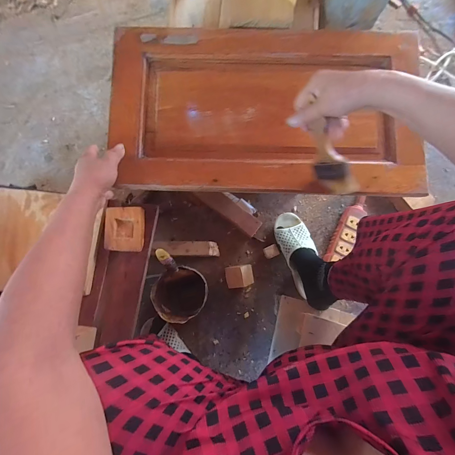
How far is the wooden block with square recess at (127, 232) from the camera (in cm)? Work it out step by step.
Edges: (125, 206), (125, 252)
True size ≈ 8.6 cm
Size in the image = 252 − 206 = 46 px
Focal length ≈ 250 px
Depth = focal length × true size ÷ size in the image = 250 × 8.6 ÷ 46 = 46.7 cm
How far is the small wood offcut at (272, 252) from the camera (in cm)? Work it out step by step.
Edges: (264, 255), (278, 248)
True size ≈ 4.0 cm
Size in the image = √((278 − 264)² + (255 − 248)²) = 16 px
Depth = focal length × true size ÷ size in the image = 250 × 4.0 ÷ 16 = 62.5 cm
